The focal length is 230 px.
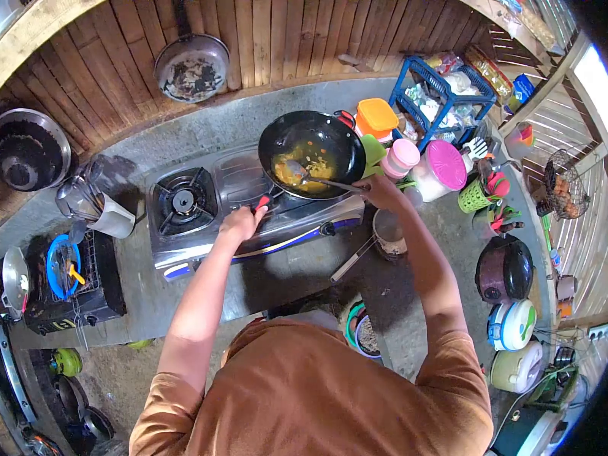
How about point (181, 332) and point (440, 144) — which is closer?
point (181, 332)

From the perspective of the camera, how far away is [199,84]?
42.8 centimetres

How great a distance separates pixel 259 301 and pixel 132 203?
63.9 cm

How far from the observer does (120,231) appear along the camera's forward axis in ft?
2.149

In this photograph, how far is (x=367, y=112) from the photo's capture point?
31.25 inches

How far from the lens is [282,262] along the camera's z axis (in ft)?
2.589

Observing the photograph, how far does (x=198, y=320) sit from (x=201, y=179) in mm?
517

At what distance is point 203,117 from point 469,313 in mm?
1356

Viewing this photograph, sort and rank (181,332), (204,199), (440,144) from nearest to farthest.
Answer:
(181,332)
(204,199)
(440,144)

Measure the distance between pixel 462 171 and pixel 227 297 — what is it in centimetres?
101.4

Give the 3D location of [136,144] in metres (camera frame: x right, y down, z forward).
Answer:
(-0.540, -0.272, 0.581)

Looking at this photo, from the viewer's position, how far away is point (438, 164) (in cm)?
74.6

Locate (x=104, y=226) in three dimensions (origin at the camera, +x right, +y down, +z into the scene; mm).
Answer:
(-648, 2, 555)

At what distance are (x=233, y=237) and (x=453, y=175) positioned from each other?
0.814 meters

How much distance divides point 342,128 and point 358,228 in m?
0.346

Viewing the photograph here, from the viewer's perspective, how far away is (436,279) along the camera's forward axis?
0.376 meters

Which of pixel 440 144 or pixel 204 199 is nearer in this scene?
pixel 204 199

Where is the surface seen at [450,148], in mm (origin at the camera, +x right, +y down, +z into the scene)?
(621, -317, 789)

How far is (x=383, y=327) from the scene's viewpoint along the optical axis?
799 millimetres

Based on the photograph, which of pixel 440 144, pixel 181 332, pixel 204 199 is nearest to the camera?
pixel 181 332

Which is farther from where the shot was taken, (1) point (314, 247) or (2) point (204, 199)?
(1) point (314, 247)

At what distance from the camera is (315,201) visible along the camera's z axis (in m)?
0.740

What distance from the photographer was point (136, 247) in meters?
0.720
